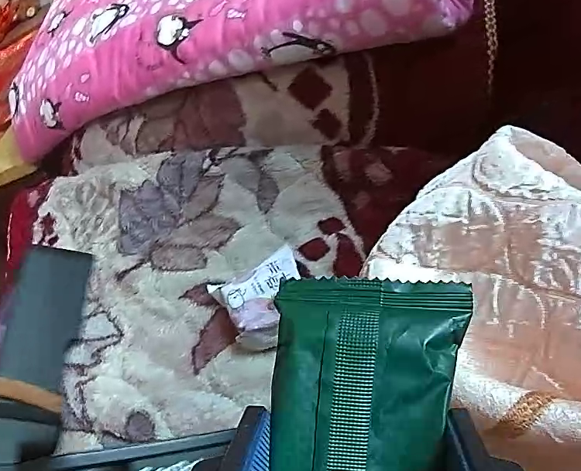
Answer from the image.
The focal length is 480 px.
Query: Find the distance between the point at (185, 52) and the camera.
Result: roughly 0.37 metres
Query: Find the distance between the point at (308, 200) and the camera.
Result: roughly 0.38 metres
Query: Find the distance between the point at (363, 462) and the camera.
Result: roughly 0.10 metres
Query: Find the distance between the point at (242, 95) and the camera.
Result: roughly 0.41 metres
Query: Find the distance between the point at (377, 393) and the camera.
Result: roughly 0.11 metres
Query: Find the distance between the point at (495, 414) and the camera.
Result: roughly 0.11 metres
